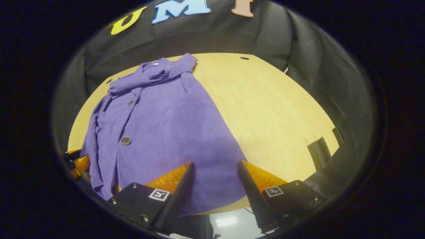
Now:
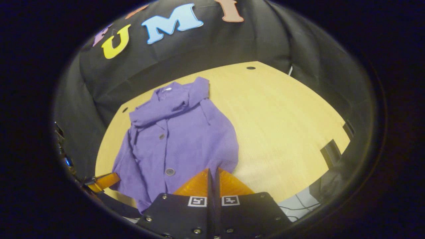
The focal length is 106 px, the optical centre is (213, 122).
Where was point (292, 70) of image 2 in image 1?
[288, 70]
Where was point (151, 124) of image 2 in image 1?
[126, 92]
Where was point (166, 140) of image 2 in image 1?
[133, 106]
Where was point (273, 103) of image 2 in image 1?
[260, 88]
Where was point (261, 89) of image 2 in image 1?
[250, 75]
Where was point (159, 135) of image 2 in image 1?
[129, 101]
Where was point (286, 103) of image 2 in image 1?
[274, 91]
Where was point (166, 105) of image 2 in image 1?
[147, 74]
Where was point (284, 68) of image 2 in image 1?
[280, 67]
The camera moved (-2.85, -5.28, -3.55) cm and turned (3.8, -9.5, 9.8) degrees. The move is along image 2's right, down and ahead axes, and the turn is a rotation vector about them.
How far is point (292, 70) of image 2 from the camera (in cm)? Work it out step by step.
In image 1: (288, 70)
Lens distortion: too large to triangulate
Depth ≈ 52.6 cm
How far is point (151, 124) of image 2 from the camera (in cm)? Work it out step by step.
In image 1: (126, 92)
Lens distortion: too large to triangulate
Depth ≈ 32.4 cm
